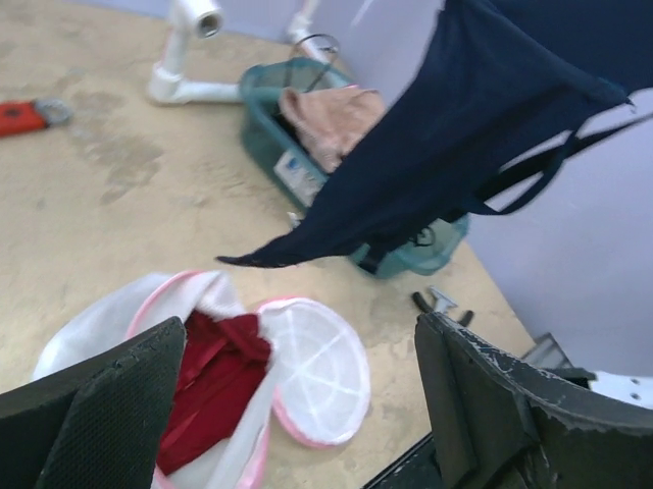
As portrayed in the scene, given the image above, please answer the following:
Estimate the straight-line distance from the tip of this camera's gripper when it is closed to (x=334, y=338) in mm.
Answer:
353

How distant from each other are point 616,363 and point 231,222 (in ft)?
2.07

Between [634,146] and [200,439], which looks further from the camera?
[634,146]

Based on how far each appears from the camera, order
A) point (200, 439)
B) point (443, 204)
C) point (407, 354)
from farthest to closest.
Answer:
point (407, 354), point (200, 439), point (443, 204)

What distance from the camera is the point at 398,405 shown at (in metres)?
0.50

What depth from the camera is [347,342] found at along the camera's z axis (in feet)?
1.61

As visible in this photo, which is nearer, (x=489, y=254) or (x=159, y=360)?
(x=159, y=360)

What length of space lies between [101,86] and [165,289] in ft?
1.11

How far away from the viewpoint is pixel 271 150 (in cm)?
56.8

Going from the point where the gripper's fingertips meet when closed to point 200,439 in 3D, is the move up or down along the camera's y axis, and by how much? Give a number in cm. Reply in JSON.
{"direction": "down", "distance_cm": 11.6}

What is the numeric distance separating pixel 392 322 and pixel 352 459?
0.19 metres

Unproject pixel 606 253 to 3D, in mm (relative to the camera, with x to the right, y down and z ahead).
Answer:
(432, 14, 667)

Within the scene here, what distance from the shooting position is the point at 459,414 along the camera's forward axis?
0.386 ft

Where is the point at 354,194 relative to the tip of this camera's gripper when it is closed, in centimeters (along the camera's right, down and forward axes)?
(1.9, -4.8, 4.3)

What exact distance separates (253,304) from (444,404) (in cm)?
37.0

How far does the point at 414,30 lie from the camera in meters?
0.84

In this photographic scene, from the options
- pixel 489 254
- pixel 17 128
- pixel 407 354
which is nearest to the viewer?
pixel 17 128

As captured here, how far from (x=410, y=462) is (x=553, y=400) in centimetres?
44.1

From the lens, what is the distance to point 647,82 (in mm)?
148

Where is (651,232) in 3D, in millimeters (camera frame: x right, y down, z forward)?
(469, -17, 622)

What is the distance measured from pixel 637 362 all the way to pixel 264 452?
2.046ft

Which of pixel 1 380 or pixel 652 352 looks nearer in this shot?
pixel 1 380

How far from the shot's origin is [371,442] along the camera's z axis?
0.46 metres

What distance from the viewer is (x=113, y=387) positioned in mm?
99

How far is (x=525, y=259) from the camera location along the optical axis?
2.485ft

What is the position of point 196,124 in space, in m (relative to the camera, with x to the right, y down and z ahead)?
(-0.173, -0.159, 0.584)

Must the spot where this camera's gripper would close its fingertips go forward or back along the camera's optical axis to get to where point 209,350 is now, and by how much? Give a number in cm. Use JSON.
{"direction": "forward", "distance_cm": 20.3}
